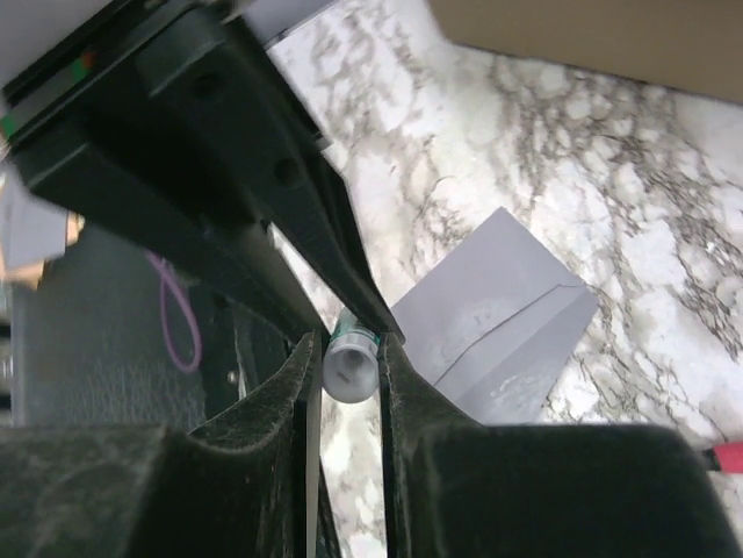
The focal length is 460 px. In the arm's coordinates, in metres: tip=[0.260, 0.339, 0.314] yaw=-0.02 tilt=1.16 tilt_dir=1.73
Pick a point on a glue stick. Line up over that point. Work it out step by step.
Glue stick: at (350, 365)
Spot straight below the gripper: (498, 378)
Offset right in the image: about -0.001 m
Offset up in the image: about -0.008 m, ignoring height (the point only appears above the landing spot because of the viewpoint)
Image right, in the arm's axes = (cos(yaw), sin(yaw)) = (cos(-0.02), sin(-0.02)) = (1.000, -0.020)
Image up, in the arm's axes = (-sin(yaw), cos(yaw)) = (0.020, 1.000)
Move = offset right * image right + offset up * image up = -0.001 * (1.000, -0.020) + (-0.008) * (0.020, 1.000) = (-0.001, -0.008) m
Target = tip + move = (0.260, 0.339) + (-0.001, -0.008) = (0.259, 0.331) m
Length of the move = sqrt((-0.001)^2 + (-0.008)^2) = 0.008 m
Lined up before the move (within 0.02 m)? 0.008 < 0.02, so yes
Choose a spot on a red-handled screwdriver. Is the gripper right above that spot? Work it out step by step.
Red-handled screwdriver: at (723, 458)
Spot straight below the gripper: (498, 378)
Offset right in the image: about 0.156 m
Offset up in the image: about -0.063 m
Image right, in the arm's axes = (cos(yaw), sin(yaw)) = (cos(-0.02), sin(-0.02)) = (1.000, -0.020)
Image up, in the arm's axes = (-sin(yaw), cos(yaw)) = (0.020, 1.000)
Move = offset right * image right + offset up * image up = 0.156 * (1.000, -0.020) + (-0.063) * (0.020, 1.000) = (0.155, -0.066) m
Target = tip + move = (0.260, 0.339) + (0.155, -0.066) = (0.415, 0.273) m
Length of the move = sqrt(0.155^2 + (-0.066)^2) = 0.168 m
Lined up (within 0.02 m)? 0.168 >= 0.02, so no
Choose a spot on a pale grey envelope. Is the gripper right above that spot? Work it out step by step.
Pale grey envelope: at (493, 322)
Spot straight below the gripper: (498, 378)
Offset right in the image: about 0.000 m
Offset up in the image: about 0.051 m
Image right, in the arm's axes = (cos(yaw), sin(yaw)) = (cos(-0.02), sin(-0.02)) = (1.000, -0.020)
Image up, in the arm's axes = (-sin(yaw), cos(yaw)) = (0.020, 1.000)
Move = offset right * image right + offset up * image up = 0.000 * (1.000, -0.020) + 0.051 * (0.020, 1.000) = (0.001, 0.051) m
Target = tip + move = (0.260, 0.339) + (0.001, 0.051) = (0.261, 0.390) m
Length of the move = sqrt(0.001^2 + 0.051^2) = 0.051 m
Lined up (within 0.02 m)? 0.051 >= 0.02, so no
